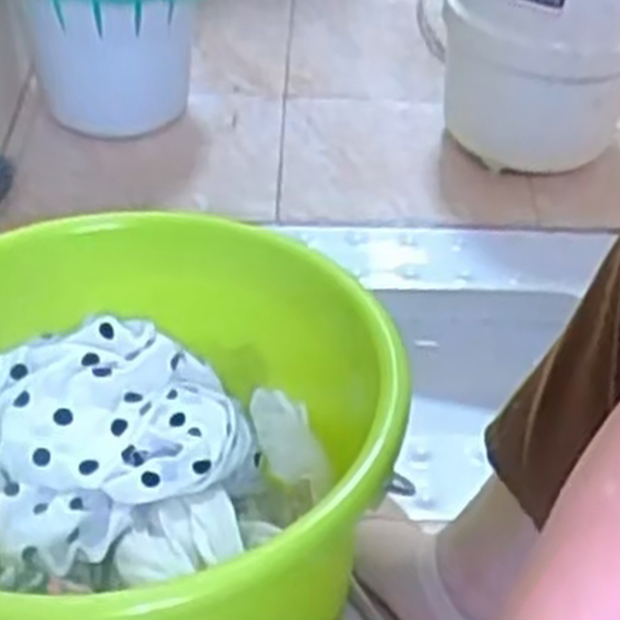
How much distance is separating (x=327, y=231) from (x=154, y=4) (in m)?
0.29

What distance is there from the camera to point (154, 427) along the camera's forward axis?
0.70 m

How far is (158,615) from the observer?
50.3cm

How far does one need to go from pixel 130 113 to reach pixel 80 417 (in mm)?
789

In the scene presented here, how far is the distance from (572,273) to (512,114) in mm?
189

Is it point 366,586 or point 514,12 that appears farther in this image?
point 514,12

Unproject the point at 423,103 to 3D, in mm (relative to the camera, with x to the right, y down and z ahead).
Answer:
(150, -268, 1435)

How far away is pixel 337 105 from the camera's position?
56.53 inches

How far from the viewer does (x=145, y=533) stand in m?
0.68

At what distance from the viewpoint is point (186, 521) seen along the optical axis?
0.67 metres

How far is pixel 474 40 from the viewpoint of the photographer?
1206mm

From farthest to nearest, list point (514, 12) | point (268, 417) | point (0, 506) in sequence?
point (514, 12) > point (268, 417) > point (0, 506)

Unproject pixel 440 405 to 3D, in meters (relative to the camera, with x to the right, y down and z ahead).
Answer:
(0.147, 0.108, 1.208)

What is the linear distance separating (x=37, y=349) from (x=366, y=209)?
60.2 centimetres

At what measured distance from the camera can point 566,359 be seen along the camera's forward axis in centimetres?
59.9

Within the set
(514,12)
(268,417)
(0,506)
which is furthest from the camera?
(514,12)

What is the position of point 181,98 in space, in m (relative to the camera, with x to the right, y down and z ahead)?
(-0.155, -0.258, 1.401)

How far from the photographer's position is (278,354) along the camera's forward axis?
31.02 inches

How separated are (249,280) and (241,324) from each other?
0.03 meters

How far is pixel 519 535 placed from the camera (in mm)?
717

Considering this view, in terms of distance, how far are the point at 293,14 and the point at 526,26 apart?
496 mm

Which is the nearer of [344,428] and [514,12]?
[344,428]

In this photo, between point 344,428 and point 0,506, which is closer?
point 0,506
